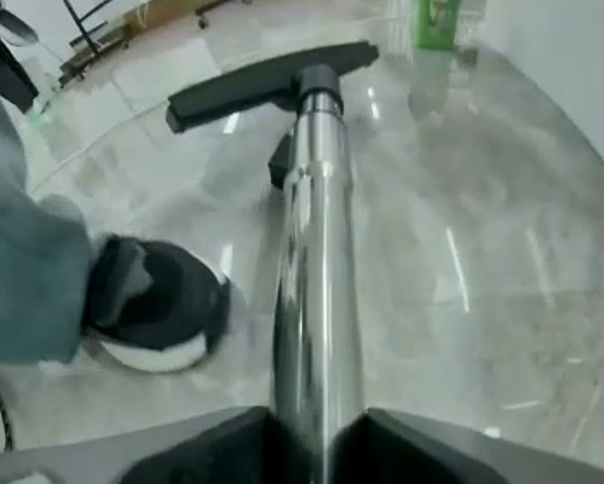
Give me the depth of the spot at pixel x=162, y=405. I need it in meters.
That's 0.172 meters.
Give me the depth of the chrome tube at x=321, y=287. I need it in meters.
That's 0.109 meters.
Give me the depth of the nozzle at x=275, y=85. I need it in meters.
That's 0.237 meters.
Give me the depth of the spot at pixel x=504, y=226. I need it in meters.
That's 0.196 meters.
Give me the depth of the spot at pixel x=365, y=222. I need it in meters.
That's 0.226 meters.
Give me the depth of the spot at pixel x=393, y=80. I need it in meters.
That's 0.376 meters.
